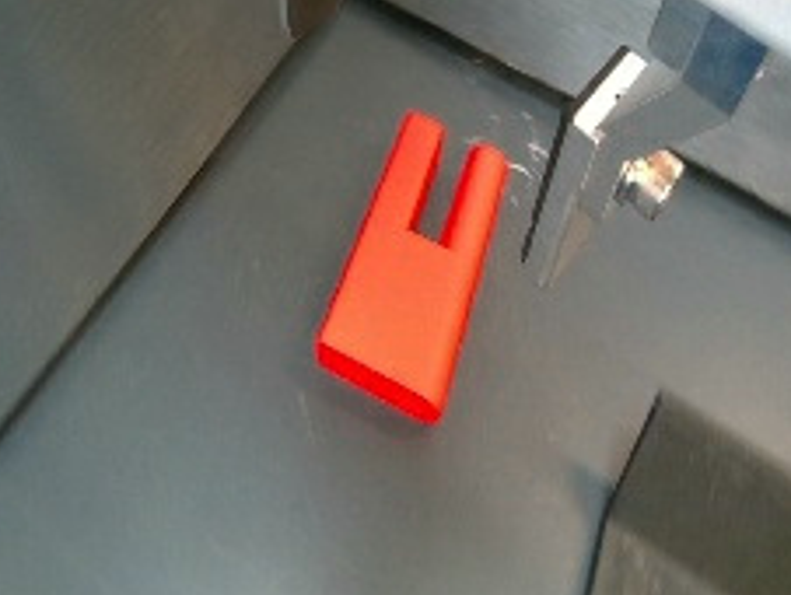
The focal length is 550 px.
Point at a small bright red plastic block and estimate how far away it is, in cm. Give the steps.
Position in the image: (393, 327)
Opposite edges: (359, 242), (473, 287)
Apparent span = sqrt((473 - 359)**2 + (287 - 242)**2) = 123 px
Physical span ~ 4.9 cm
Distance from the camera = focal length * physical span / apparent span = 550 * 4.9 / 123 = 21.9 cm
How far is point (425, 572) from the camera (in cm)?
19.4
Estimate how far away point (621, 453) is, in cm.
21.7
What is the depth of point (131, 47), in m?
0.236
